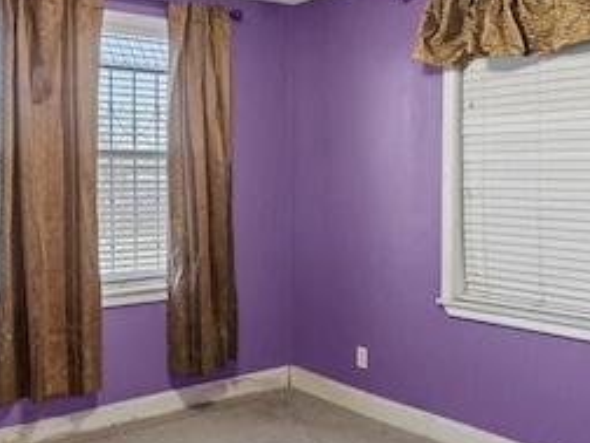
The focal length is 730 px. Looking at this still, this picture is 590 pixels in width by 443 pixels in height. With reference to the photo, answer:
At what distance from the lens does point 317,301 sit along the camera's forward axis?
4.44 m

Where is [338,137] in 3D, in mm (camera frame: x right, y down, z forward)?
(240, -497, 4234)

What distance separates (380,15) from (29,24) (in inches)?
72.4

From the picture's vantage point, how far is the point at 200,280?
13.1ft

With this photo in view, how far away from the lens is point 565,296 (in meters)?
3.29

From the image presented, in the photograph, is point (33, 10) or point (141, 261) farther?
point (141, 261)

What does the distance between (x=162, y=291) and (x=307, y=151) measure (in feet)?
4.04

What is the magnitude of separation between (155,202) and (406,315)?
58.1 inches

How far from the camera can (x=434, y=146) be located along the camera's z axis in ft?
12.3

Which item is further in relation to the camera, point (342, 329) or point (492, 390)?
point (342, 329)

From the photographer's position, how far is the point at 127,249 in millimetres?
3915

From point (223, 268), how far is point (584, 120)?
2.02m

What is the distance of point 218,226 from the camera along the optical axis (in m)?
4.09

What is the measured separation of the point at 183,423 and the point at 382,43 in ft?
7.52

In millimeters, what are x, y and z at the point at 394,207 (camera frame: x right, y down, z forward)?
(520, -84, 3951)

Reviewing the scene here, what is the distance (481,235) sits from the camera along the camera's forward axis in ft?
11.9

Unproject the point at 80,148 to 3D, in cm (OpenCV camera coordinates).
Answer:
(-106, -36, 349)

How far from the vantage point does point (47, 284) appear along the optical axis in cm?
344

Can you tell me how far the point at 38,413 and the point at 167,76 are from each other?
1.87 meters

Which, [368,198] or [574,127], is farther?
[368,198]

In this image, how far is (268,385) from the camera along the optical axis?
4.49 metres
